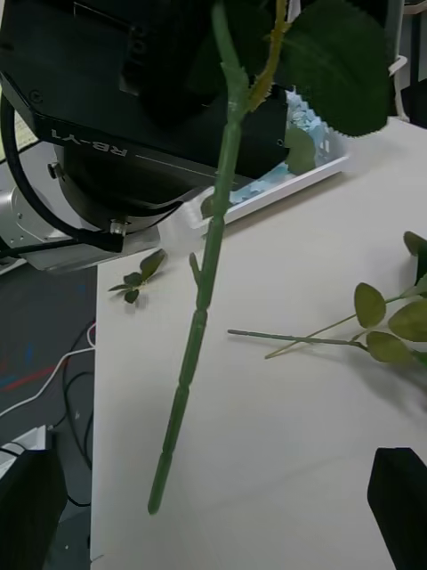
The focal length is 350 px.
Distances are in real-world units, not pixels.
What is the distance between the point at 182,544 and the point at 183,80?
379 mm

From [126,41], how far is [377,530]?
1.236 ft

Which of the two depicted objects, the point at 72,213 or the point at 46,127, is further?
the point at 72,213

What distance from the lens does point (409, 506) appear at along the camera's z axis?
8.0 cm

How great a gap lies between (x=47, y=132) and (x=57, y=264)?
0.173 metres

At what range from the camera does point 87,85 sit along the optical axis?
0.133 meters

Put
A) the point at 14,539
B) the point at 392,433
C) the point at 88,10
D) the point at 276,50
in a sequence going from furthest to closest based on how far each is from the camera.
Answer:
the point at 392,433 → the point at 88,10 → the point at 276,50 → the point at 14,539

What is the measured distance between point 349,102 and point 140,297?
54.2 cm

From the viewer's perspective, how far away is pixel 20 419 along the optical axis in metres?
1.562

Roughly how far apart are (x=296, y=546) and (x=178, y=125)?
34.1 cm

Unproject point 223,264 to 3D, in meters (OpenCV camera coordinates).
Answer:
(0.026, -0.038, 0.610)

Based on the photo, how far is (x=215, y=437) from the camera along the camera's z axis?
15.44 inches

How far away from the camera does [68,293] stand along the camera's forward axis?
2185 millimetres

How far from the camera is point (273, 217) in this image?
65.7 cm

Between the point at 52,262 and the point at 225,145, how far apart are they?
215mm

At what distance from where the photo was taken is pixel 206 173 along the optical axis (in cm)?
15.7

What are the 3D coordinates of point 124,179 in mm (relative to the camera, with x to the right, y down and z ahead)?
(-42, -53, 175)

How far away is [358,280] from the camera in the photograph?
47.9cm

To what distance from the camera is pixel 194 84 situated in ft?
0.419

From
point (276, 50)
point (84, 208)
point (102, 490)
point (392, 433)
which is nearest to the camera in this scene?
point (276, 50)

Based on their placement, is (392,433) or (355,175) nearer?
(392,433)

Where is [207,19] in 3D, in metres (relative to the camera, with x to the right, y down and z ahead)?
(0.000, -0.084, 0.108)

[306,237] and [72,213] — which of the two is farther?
[306,237]
